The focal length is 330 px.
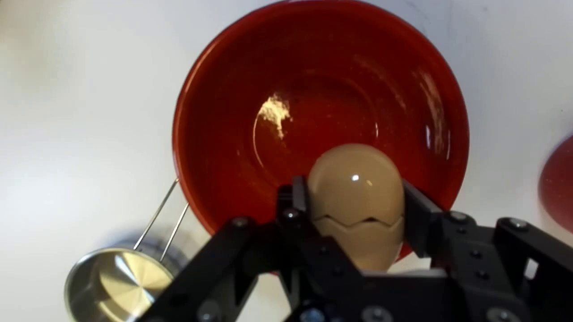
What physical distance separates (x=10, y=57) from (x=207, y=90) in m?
0.18

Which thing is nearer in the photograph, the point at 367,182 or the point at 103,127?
the point at 367,182

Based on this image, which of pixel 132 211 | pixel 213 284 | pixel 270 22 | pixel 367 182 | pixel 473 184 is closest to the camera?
pixel 213 284

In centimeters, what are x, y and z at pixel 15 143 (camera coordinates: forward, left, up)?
(26.7, 22.1, 1.5)

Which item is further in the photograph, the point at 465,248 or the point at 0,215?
the point at 0,215

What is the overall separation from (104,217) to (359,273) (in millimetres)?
256

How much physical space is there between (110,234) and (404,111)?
25.4cm

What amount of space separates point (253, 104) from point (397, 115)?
9.7cm

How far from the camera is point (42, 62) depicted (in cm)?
24.7

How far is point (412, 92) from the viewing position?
0.657 feet

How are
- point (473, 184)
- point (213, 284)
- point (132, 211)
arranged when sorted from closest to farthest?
point (213, 284) → point (473, 184) → point (132, 211)

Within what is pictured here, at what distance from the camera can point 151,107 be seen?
0.819 ft

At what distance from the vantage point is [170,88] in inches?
9.63

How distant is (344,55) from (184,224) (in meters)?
0.18

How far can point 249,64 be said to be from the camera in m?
0.20

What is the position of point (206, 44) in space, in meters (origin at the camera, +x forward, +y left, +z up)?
(0.234, 0.059, 0.084)

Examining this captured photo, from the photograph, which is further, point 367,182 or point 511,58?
point 511,58

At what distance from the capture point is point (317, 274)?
88mm

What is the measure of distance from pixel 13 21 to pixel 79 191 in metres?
0.13

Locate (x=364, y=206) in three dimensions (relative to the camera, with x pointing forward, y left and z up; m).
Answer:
(0.143, -0.033, -0.019)

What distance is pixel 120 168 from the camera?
26.4cm

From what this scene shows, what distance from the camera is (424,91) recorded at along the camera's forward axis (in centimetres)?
19.3

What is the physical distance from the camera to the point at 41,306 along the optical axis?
0.30 m
